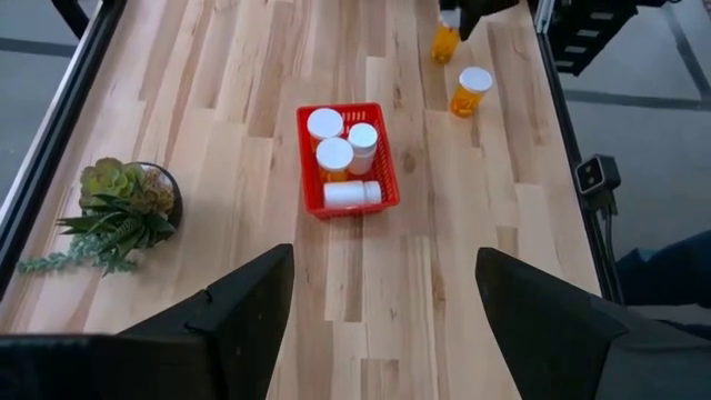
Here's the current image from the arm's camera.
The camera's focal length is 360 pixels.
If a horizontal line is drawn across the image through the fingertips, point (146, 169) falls above it.
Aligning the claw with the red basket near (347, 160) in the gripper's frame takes 2 centimetres to the left and 4 centimetres down.
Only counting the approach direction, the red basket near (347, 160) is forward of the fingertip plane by 33 centimetres.
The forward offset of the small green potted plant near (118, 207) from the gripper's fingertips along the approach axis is 23 centimetres.
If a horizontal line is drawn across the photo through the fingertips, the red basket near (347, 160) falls above it.
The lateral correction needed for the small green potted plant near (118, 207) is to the left.
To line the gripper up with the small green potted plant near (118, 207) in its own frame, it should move 25 centimetres to the left and 7 centimetres down.
